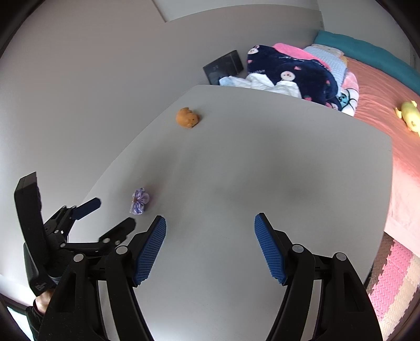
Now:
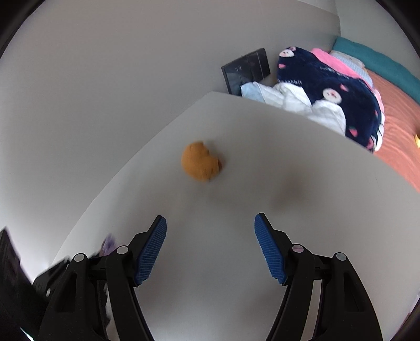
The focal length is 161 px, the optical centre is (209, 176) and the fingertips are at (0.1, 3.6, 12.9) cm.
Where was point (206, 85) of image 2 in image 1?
[193, 81]
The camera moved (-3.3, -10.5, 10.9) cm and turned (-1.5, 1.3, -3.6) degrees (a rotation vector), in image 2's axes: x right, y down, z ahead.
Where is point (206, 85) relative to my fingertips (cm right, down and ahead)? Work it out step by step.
In image 1: (193, 81)
Lens distortion: too large to triangulate
Depth ~ 28.6 cm
Right of the camera ~ -0.6 cm
Down from the camera ~ -18.2 cm
From the fingertips = (right, down, depth) - fingertips = (-0.6, -18.2, 28.6) - (0.1, 3.6, 12.9) = (-0.7, -21.8, 15.7) cm
Is that point where the fingertips would close? no
